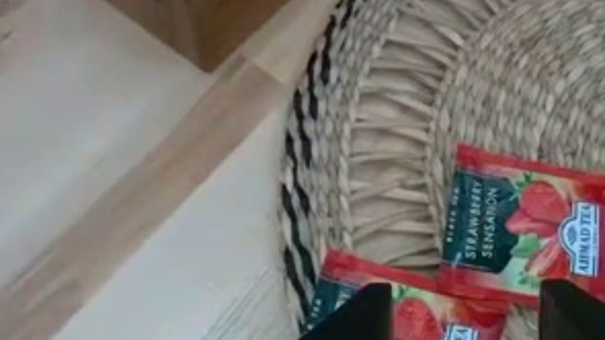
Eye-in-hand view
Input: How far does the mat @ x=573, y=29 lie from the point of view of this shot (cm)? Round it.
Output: The camera is 32 cm from the mat @ x=573, y=29.
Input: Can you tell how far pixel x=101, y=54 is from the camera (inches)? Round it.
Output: I'd estimate 12 in.
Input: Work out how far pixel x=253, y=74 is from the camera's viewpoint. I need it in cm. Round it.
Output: Pixel x=253, y=74 sits about 31 cm away.
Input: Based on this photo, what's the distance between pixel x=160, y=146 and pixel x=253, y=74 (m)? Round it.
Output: It's about 0.05 m.
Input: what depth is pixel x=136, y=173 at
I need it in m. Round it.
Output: Depth: 0.29 m.
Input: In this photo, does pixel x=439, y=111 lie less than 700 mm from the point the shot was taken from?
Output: Yes.
